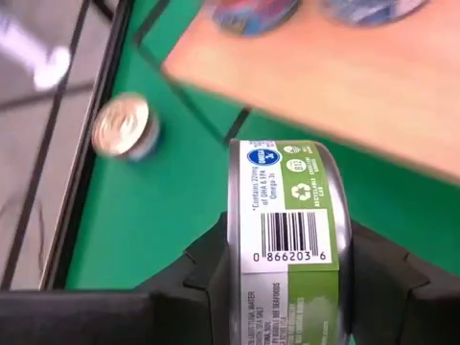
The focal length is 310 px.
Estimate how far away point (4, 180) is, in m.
1.778
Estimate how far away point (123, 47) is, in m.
0.533
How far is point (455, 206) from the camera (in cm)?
28.9
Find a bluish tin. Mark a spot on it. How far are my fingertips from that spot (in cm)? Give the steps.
Where the fingertips would meet: at (283, 229), depth: about 11.0 cm
Bluish tin: at (246, 17), depth: about 22.4 cm
Ahead = object depth - fingertip depth = 22.4 - 11.0 = 11.4 cm
Right of the fingertips: about -1.6 cm
Down from the fingertips: about -13.4 cm
Straight-line distance = sqrt(ahead^2 + right^2 + down^2) = sqrt(11.4^2 + (-1.6)^2 + (-13.4)^2) = 17.7 cm
